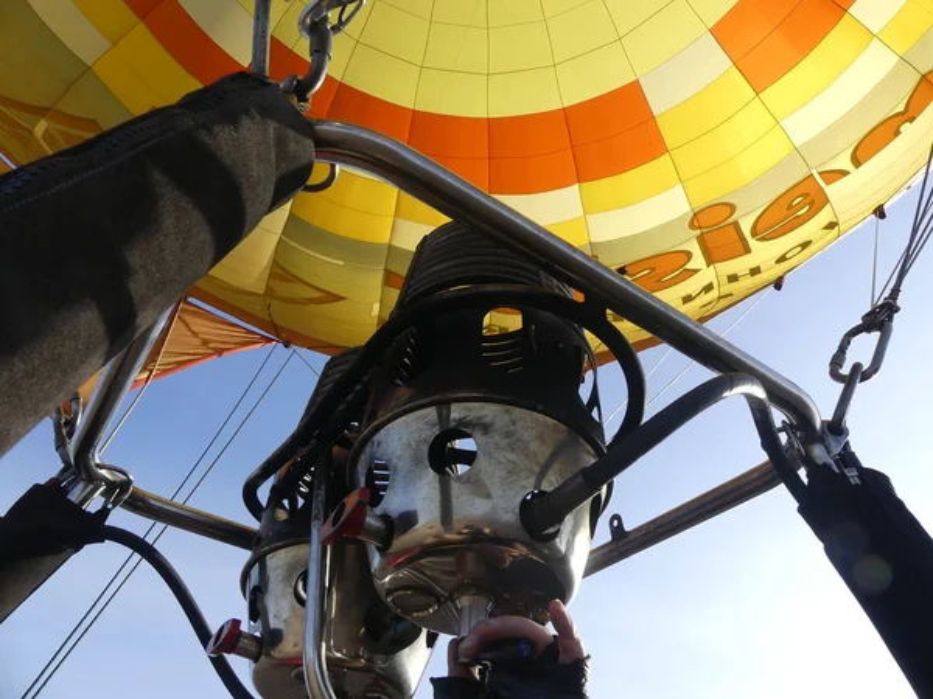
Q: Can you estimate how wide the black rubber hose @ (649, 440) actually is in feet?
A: Measured across, the black rubber hose @ (649, 440) comes to 0.1 feet.
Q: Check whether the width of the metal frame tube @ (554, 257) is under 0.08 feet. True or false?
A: False.
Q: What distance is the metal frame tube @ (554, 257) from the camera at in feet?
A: The image puts the metal frame tube @ (554, 257) at a depth of 5.8 feet.
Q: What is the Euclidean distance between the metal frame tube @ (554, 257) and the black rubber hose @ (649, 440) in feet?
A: The black rubber hose @ (649, 440) lies at a distance from the metal frame tube @ (554, 257) of about 1.0 feet.
